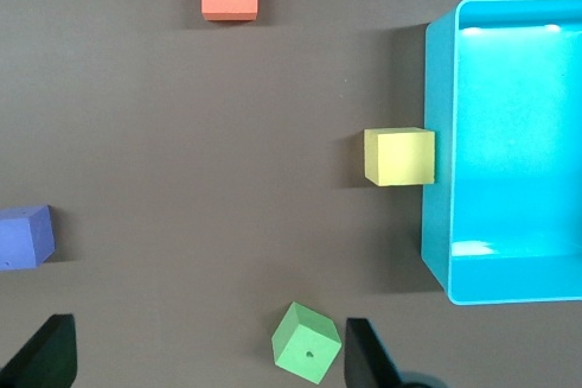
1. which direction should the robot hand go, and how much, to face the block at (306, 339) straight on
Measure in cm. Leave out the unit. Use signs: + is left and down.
-8.8, +19.6
